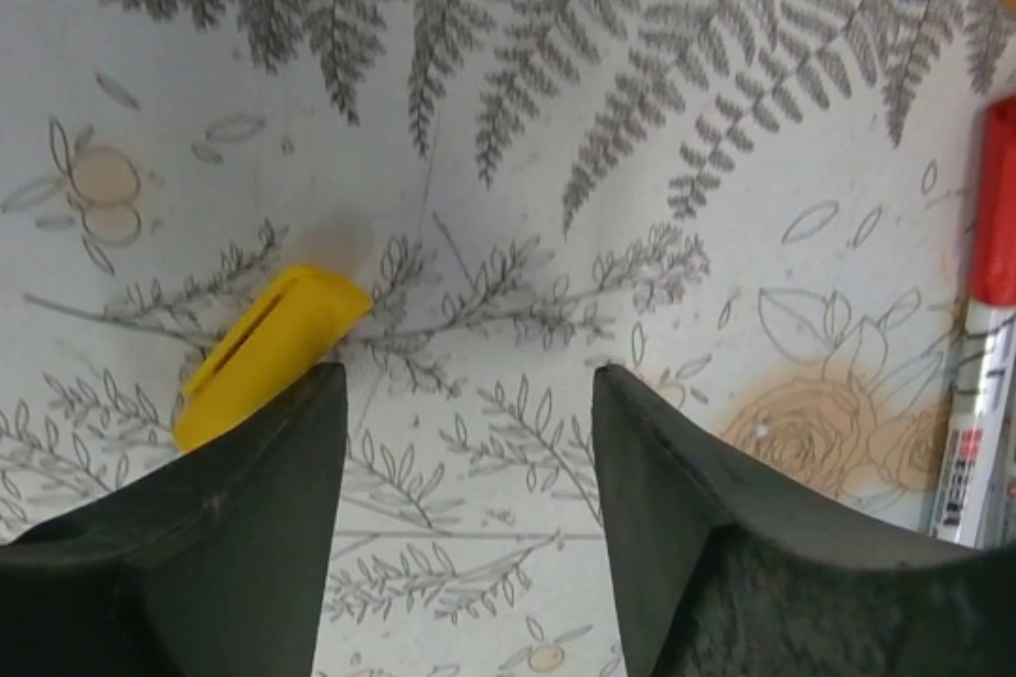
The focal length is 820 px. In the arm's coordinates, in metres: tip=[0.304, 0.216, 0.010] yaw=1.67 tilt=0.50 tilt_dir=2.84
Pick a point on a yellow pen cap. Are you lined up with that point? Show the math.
Yellow pen cap: at (313, 303)
Where the gripper would land: (459, 357)
Error right in the image: about -0.026 m
Error up in the image: about 0.018 m
Image right, in the arm's axes = (cos(yaw), sin(yaw)) = (cos(1.67), sin(1.67)) = (-0.099, 0.995)
Image up, in the arm's axes = (-sin(yaw), cos(yaw)) = (-0.995, -0.099)
Move = error right * image right + error up * image up = -0.026 * (-0.099, 0.995) + 0.018 * (-0.995, -0.099) = (-0.015, -0.028) m
New position = tip + move = (0.304, 0.216) + (-0.015, -0.028) = (0.289, 0.188) m
Distance to move = sqrt((-0.015)^2 + (-0.028)^2) = 0.032 m
Lined up (within 0.02 m)? 0.032 >= 0.02, so no
